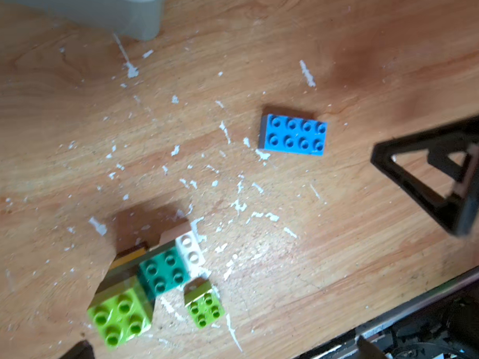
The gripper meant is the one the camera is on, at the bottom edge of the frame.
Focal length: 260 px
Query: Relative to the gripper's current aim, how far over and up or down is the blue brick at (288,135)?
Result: 2.6 in to the right, 1.1 in up.
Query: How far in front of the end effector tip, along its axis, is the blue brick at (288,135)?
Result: 7.7 in.
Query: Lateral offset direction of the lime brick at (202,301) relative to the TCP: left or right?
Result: Left.
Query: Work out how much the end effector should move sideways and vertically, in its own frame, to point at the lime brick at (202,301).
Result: 0.7 in to the left, 4.5 in down.
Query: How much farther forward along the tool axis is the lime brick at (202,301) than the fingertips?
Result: 5.3 in.
